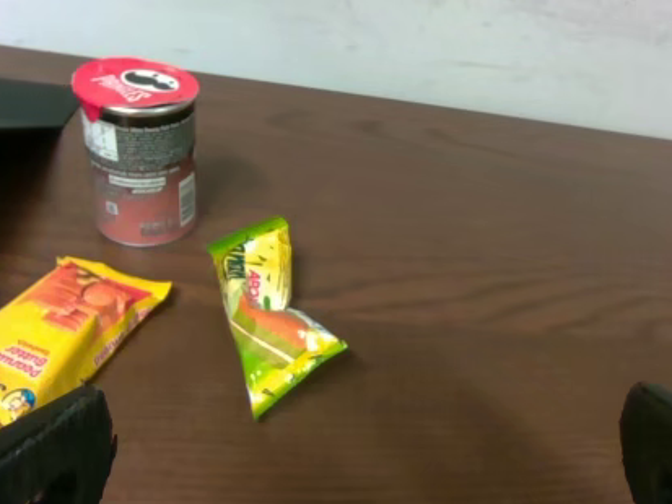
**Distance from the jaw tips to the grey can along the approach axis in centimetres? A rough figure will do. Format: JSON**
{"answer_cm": 22}

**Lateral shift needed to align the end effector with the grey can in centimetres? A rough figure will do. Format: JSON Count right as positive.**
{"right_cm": -13}

